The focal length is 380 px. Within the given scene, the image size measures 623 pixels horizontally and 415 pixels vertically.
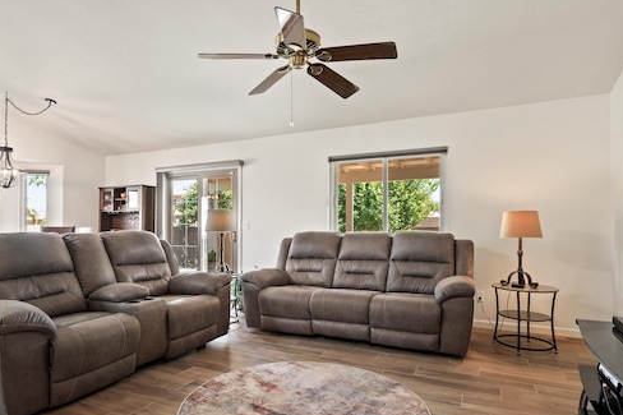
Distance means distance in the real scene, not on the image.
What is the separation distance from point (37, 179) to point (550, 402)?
760 centimetres

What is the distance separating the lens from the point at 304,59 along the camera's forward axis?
7.91 ft

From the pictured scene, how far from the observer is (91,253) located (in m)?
3.19

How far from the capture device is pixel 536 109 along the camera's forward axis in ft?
13.6

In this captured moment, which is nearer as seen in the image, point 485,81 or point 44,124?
point 485,81

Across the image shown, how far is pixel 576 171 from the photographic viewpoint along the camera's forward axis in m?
3.98

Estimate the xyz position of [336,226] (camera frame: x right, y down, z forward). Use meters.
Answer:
(0.33, 0.27, 5.09)

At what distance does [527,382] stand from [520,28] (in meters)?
2.69

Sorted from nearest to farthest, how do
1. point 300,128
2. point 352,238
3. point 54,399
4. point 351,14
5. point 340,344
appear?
point 54,399, point 351,14, point 340,344, point 352,238, point 300,128

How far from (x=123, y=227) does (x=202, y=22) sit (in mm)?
4736

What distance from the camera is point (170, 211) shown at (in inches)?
257

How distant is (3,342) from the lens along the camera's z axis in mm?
1965

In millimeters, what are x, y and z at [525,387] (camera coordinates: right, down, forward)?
(1495, 1263, 2610)

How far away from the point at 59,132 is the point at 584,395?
292 inches

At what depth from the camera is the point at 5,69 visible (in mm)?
4449

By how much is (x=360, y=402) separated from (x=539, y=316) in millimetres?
2218

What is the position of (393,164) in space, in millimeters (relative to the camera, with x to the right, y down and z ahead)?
(1056, -550, 4918)

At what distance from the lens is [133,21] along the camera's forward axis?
3.42 metres

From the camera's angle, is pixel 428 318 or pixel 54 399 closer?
pixel 54 399

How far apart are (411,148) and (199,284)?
2.95 m

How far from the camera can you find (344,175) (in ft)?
17.0

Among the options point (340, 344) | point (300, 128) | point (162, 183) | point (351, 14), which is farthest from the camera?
point (162, 183)

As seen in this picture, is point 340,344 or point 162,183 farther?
point 162,183
